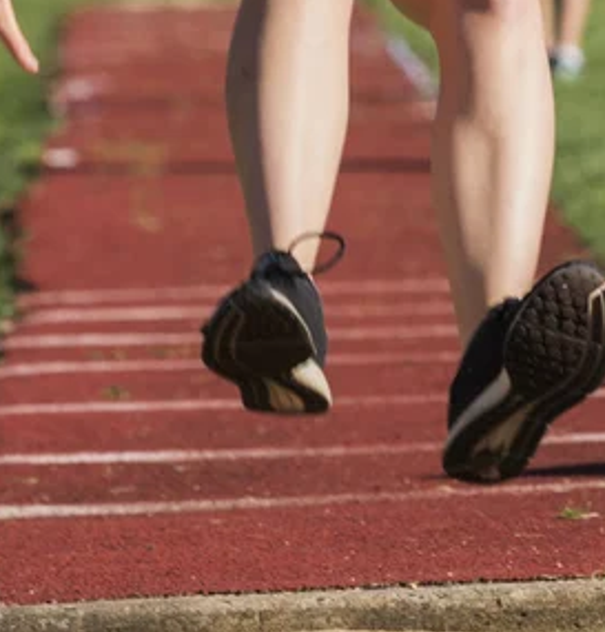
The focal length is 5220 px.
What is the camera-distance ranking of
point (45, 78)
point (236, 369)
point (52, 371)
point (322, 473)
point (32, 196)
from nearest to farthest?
point (236, 369)
point (322, 473)
point (52, 371)
point (32, 196)
point (45, 78)

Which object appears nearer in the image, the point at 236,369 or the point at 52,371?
the point at 236,369

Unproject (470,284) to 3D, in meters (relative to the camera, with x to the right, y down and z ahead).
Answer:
(0.29, -0.05, 9.00)

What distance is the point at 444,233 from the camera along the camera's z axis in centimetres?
913

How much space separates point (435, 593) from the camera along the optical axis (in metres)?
9.34

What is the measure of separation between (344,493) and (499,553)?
104 cm

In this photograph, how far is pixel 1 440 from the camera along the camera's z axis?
1197cm

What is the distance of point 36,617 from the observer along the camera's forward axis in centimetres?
922

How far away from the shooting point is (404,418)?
1230 centimetres

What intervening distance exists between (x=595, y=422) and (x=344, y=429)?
0.58m

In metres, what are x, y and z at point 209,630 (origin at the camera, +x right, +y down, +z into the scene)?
(-0.17, 0.56, 9.28)

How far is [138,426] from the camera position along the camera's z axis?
12.3 meters

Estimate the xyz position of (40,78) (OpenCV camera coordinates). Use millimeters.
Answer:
(-1370, -1242, 27329)

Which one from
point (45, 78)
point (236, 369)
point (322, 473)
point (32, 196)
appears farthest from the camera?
point (45, 78)

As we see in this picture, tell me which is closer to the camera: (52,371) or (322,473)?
(322,473)

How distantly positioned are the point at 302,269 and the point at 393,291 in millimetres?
6692

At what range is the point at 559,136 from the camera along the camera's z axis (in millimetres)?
20758

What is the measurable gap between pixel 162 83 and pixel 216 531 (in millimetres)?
16621

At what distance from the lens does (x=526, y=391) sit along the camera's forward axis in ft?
27.8

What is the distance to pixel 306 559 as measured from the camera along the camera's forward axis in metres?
9.95

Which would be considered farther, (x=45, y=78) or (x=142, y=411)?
(x=45, y=78)

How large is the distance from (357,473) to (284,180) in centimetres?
237

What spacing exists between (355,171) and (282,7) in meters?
10.8
